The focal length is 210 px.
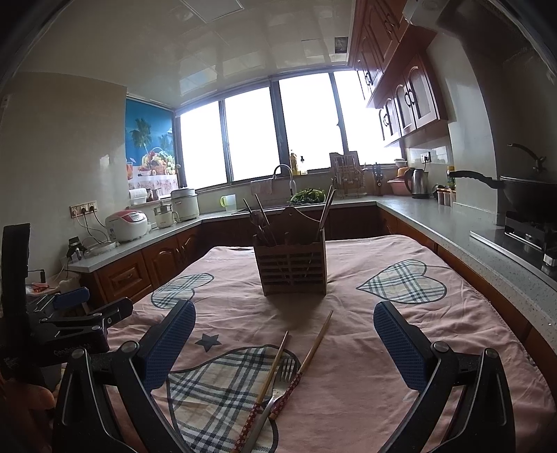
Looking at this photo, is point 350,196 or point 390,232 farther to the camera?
point 350,196

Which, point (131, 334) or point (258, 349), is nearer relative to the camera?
point (258, 349)

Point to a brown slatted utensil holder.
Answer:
(292, 267)

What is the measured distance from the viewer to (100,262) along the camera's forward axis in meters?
0.788

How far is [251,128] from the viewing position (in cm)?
221.7

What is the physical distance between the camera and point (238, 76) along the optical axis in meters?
1.845

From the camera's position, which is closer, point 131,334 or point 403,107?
point 131,334

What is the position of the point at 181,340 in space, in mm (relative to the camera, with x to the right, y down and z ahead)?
(-50, 50, 88)

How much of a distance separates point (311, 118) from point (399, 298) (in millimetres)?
2211

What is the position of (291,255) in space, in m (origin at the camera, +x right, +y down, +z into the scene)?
(0.018, 0.033, 0.438)

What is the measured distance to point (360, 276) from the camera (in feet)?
1.615

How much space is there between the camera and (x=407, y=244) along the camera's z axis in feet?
2.043

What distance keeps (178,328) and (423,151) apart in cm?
204.6

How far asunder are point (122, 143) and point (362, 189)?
2.231m

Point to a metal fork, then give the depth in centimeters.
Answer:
[276,395], 21.0 centimeters

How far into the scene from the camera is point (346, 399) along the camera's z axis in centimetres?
18.8

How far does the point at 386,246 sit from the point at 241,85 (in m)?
2.448

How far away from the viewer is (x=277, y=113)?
209.0 cm

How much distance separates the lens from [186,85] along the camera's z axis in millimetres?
1732
